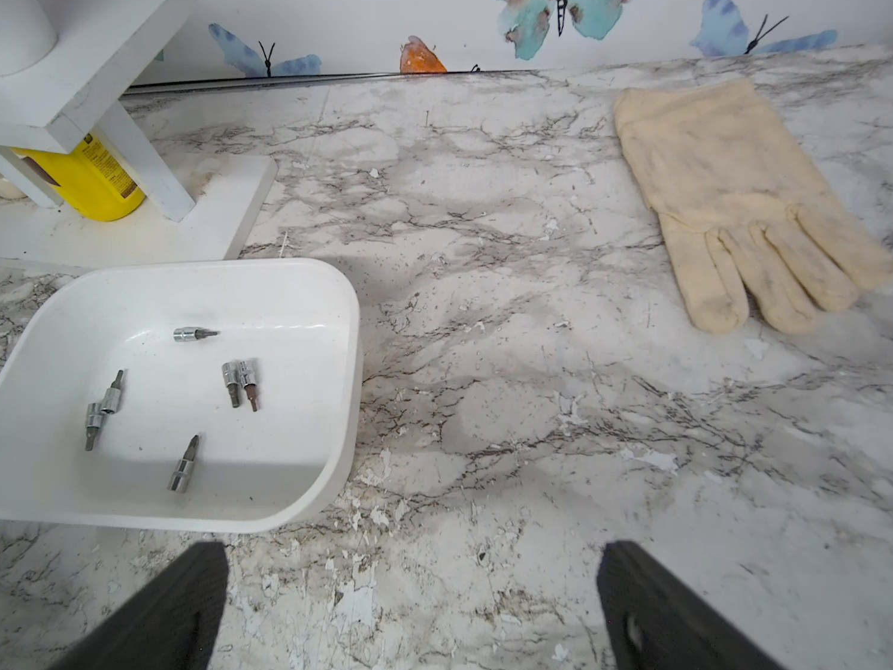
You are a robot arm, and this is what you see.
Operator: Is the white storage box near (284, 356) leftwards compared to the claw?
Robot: Yes
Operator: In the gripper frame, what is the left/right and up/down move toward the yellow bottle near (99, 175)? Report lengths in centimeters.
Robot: Left by 26.7 cm / up by 5.0 cm
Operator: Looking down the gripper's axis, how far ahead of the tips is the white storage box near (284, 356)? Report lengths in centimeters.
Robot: 21.5 cm
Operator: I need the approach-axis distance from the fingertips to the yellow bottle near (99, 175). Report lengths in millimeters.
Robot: 308 mm
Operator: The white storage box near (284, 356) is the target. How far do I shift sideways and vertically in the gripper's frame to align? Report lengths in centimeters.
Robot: Left by 9.5 cm / down by 6.5 cm
